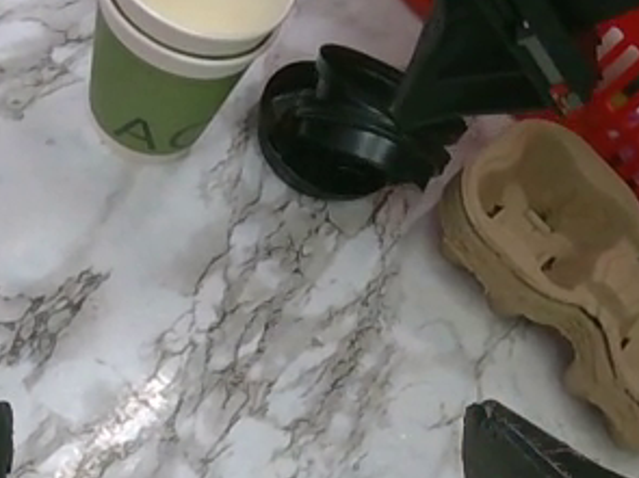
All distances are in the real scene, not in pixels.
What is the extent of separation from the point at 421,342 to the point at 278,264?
0.10m

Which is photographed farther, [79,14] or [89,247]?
[79,14]

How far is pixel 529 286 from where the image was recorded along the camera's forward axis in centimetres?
45.9

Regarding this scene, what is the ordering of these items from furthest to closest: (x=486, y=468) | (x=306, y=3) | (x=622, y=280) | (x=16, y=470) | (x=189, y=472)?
(x=306, y=3)
(x=622, y=280)
(x=189, y=472)
(x=16, y=470)
(x=486, y=468)

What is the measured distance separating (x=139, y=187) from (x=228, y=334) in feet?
0.31

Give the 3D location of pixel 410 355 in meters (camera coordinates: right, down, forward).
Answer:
(0.051, 0.067, 0.484)

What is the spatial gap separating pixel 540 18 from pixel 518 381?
247 mm

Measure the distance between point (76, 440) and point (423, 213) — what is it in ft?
0.84

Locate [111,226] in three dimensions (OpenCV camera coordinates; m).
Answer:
(-0.111, -0.007, 0.448)

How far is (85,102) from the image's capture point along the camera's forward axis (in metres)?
0.48

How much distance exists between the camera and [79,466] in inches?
15.15

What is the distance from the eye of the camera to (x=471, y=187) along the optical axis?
46.6 centimetres

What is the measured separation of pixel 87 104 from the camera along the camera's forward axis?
1.561ft

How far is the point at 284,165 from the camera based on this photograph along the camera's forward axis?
0.49 metres

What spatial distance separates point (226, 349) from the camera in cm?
44.1

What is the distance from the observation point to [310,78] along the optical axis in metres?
0.50

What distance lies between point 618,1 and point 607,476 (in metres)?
0.26

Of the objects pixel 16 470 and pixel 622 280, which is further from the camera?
pixel 622 280

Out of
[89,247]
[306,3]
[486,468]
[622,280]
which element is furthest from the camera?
[306,3]

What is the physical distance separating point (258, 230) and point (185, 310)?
0.07 metres

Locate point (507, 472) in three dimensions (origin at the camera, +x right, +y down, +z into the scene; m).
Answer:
(0.028, 0.034, 0.124)

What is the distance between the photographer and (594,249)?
19.87 inches

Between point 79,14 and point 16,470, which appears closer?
point 16,470
